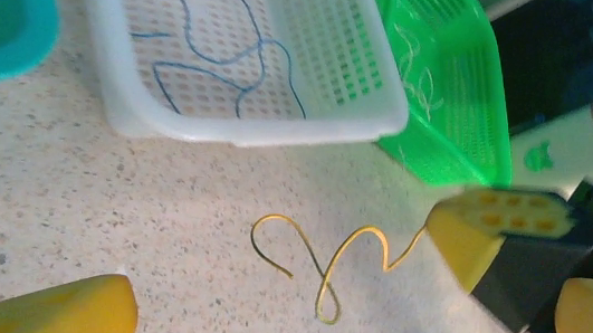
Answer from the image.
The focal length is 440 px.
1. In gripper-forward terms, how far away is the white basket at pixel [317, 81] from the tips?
13.7 inches
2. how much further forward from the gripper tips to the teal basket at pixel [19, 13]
4.7 inches
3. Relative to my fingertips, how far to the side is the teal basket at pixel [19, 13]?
left by 5.5 inches
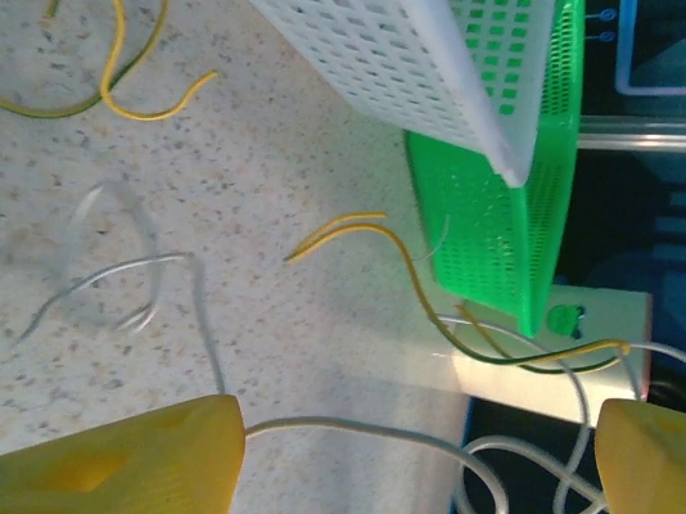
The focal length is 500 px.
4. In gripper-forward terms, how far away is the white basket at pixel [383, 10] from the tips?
4.4 inches
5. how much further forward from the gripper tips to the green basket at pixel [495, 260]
11.1 inches
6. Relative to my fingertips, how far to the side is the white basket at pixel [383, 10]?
left by 0.5 inches
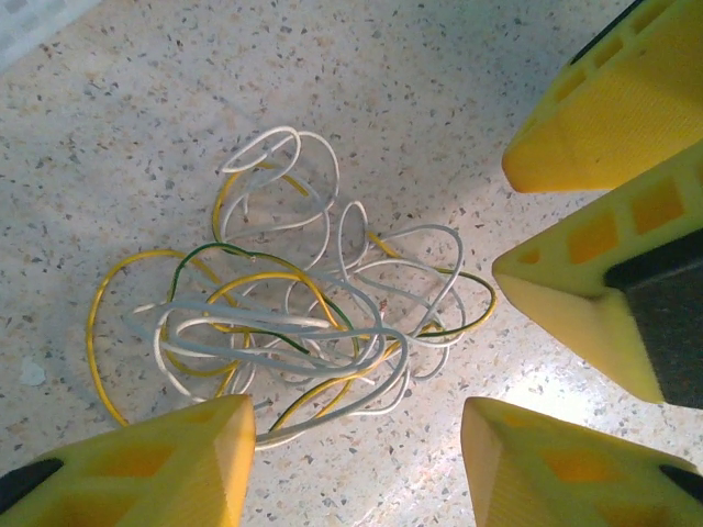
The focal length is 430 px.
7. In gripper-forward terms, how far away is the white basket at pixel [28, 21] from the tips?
3.7 inches
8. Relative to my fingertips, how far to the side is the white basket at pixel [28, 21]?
left by 4.4 inches
